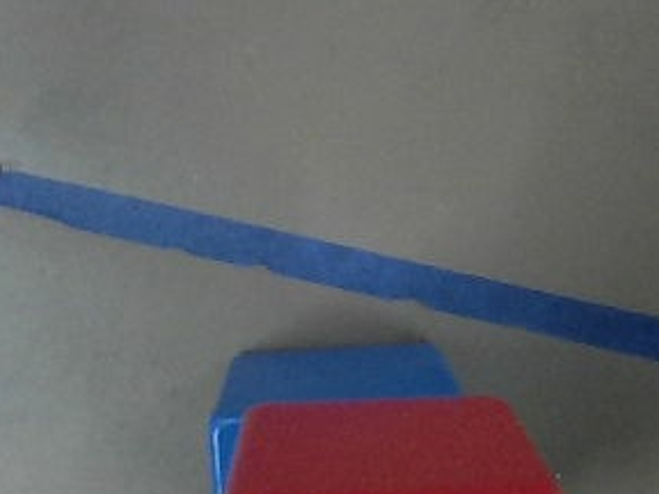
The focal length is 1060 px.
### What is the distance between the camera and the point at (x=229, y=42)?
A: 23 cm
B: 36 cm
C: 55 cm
A

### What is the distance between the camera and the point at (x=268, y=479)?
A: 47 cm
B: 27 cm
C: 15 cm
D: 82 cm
C

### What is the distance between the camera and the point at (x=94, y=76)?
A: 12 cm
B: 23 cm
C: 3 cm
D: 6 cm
B

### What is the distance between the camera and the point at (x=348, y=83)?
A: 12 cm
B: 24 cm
B

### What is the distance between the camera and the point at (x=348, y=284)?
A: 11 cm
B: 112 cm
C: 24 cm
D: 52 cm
C

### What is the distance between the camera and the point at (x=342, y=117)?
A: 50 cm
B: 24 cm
B

